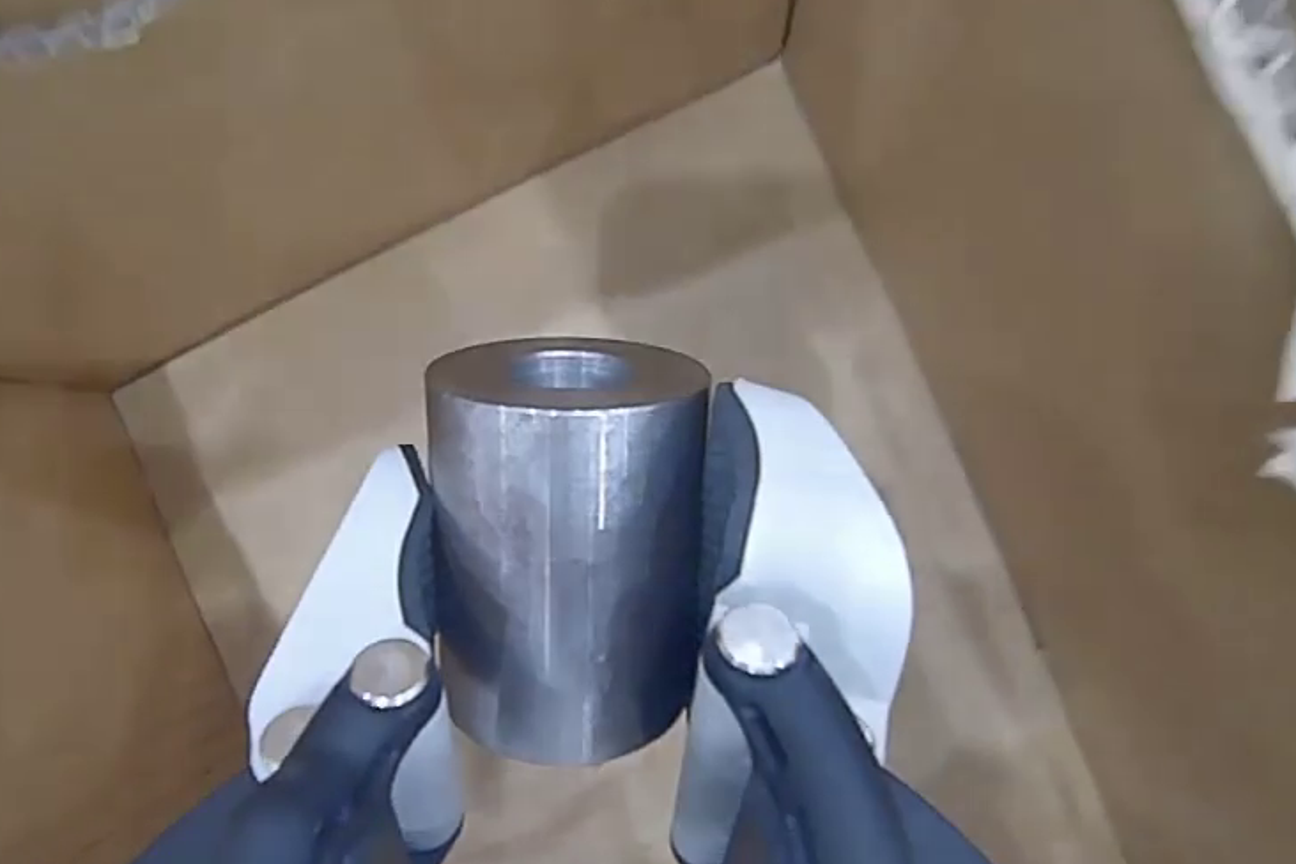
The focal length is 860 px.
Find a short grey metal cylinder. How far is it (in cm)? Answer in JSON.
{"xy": [565, 452], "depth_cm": 10.2}
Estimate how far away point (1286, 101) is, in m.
0.079
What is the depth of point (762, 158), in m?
0.233
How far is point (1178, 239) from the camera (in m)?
0.097
